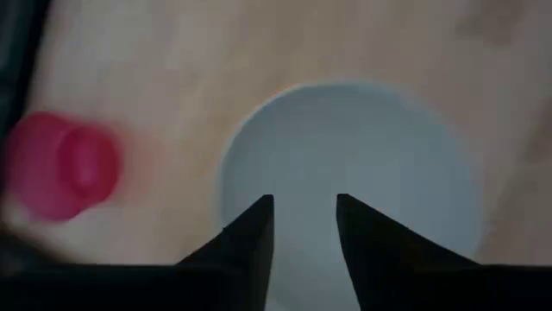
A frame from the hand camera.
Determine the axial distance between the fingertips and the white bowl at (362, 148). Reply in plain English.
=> Something like 13.6 cm.
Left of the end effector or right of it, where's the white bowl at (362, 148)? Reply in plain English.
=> The answer is right.
